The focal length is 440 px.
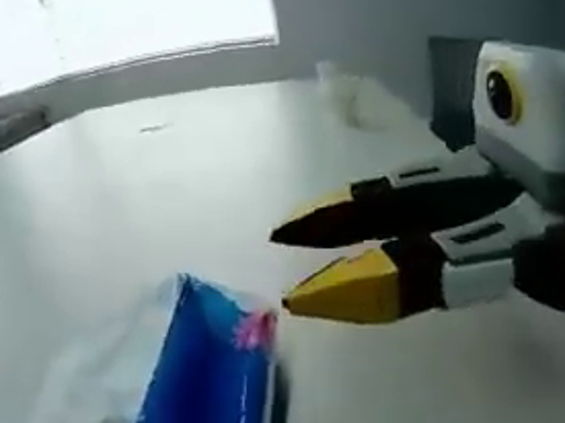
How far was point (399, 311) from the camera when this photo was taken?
5.94 inches

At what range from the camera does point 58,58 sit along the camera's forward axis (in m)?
2.237

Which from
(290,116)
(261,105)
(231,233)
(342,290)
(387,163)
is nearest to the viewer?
(342,290)

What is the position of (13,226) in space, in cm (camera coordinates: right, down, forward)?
(-35.8, 0.7, 50.8)

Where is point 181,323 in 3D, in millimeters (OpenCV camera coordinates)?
(-47, 52, 196)

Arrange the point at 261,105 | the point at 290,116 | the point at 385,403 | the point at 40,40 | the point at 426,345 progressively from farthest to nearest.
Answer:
the point at 40,40
the point at 261,105
the point at 290,116
the point at 426,345
the point at 385,403

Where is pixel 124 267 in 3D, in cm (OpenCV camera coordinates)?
(-14.0, 4.8, 36.6)

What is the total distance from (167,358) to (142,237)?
26.9cm

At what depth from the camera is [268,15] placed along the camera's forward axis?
2024mm

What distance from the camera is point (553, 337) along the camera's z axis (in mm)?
246

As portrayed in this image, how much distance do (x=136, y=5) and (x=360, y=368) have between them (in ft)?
7.633

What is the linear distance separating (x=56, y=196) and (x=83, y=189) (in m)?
0.048

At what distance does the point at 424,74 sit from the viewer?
6.480 ft

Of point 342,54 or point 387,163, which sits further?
point 342,54

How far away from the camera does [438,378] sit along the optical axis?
224 mm

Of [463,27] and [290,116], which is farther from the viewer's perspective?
[463,27]

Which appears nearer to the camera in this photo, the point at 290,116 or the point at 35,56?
the point at 290,116

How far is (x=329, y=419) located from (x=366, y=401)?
0.024m

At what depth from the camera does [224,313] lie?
9.04 inches

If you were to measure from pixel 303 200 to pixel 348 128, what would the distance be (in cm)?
34.7

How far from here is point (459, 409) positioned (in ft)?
0.665

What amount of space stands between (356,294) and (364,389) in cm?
9.9

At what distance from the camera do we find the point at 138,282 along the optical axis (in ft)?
1.117
